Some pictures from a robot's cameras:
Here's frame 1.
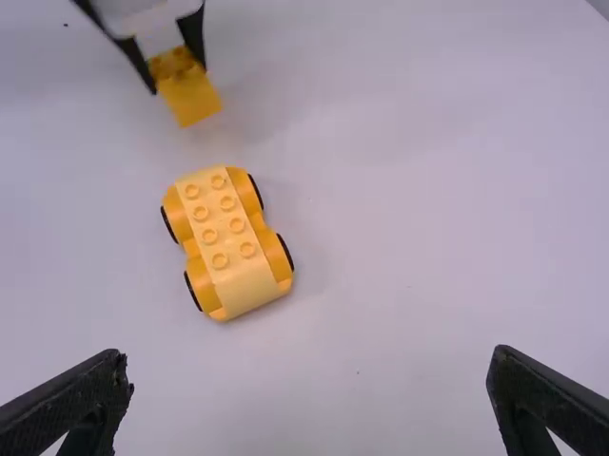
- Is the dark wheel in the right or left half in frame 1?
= left
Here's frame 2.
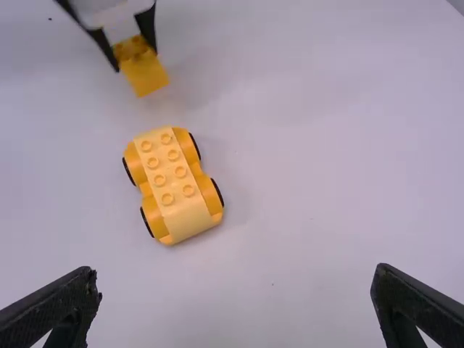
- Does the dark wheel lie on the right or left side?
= left
